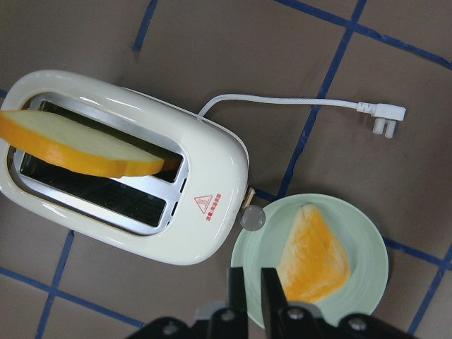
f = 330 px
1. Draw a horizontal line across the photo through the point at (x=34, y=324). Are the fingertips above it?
Yep
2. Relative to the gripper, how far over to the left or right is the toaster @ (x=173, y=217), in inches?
left: 2.3
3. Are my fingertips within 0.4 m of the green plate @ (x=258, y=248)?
Yep
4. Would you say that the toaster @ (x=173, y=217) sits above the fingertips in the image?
Yep
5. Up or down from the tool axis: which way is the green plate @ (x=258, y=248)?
down
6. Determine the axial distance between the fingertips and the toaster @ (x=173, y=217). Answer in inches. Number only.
4.7
